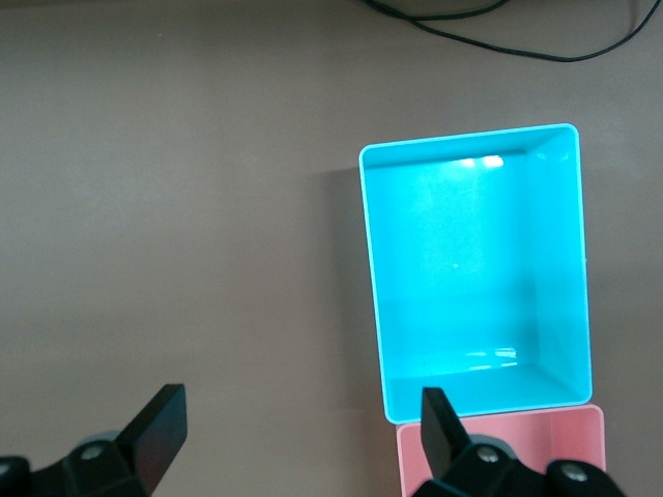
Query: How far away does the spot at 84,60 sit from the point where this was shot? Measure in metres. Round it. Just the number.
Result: 0.53
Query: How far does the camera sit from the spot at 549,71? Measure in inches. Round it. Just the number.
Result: 21
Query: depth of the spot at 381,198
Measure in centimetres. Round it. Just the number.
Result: 53
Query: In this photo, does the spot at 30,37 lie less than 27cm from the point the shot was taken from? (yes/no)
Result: No.
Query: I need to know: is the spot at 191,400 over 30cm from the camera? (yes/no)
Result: Yes.
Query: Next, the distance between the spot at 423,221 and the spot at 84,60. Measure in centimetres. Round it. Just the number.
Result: 50
